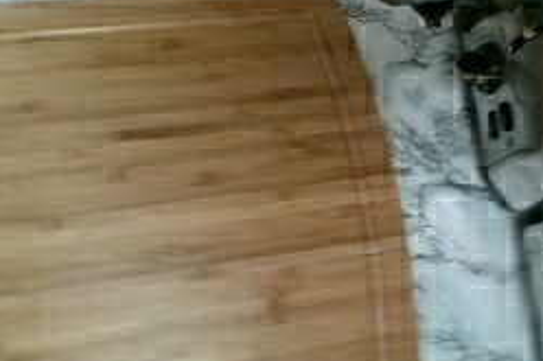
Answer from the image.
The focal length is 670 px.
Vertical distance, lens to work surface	38.9 cm
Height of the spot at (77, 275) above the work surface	1.9 cm
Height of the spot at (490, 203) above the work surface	0.0 cm
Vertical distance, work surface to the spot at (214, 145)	1.9 cm
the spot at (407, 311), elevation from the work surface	1.8 cm
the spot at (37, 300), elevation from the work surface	1.8 cm
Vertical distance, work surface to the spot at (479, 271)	0.0 cm
